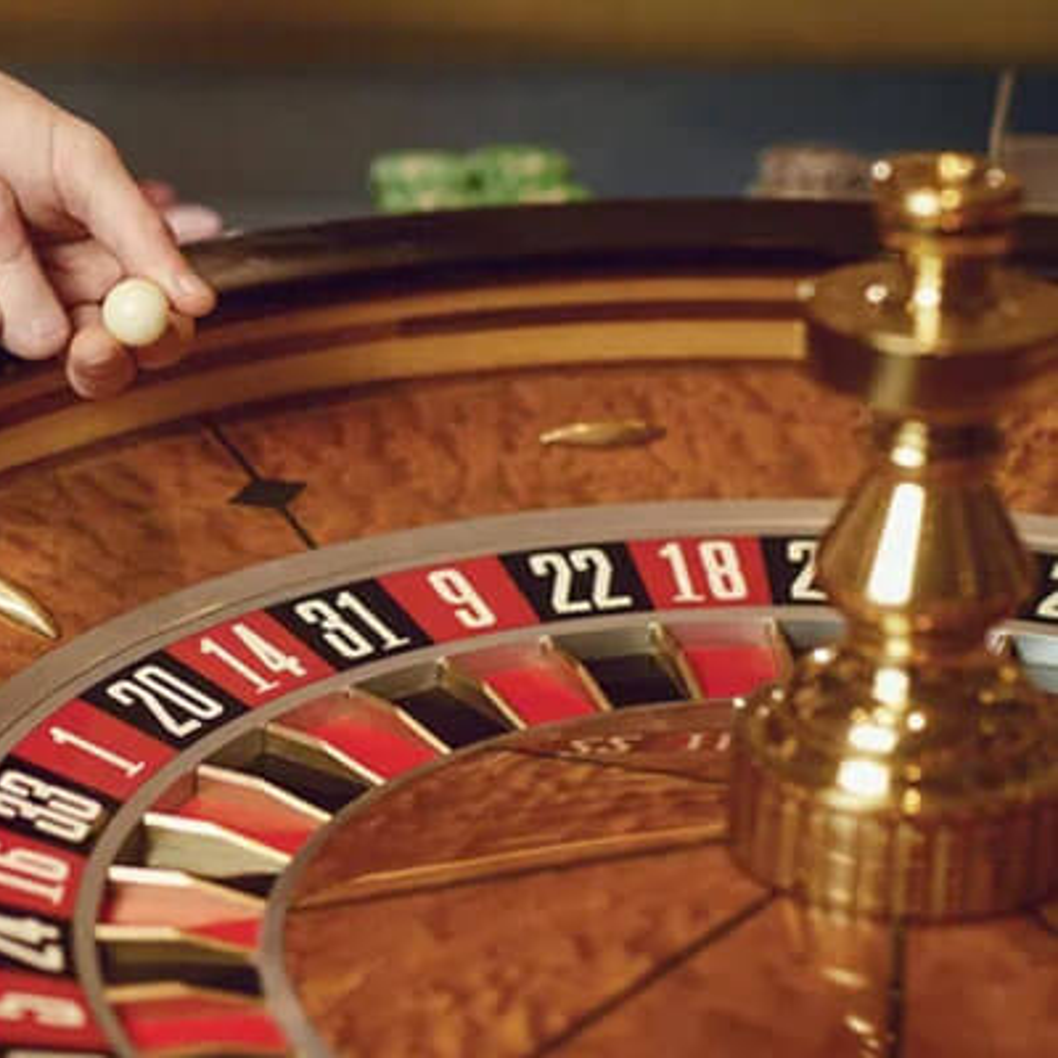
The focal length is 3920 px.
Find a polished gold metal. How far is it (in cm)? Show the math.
Pixel: (604, 435)
Edge pixels: (538, 437), (665, 432)
Span in the image = √((665 − 538)² + (437 − 432)²) = 127 px
Real span ≈ 4.5 cm
Distance = focal length × real span ÷ span in the image = 3920 × 4.5 ÷ 127 = 138.9 cm
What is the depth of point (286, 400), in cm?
138.0
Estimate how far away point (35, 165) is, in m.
1.307
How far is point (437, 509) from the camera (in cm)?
135.5
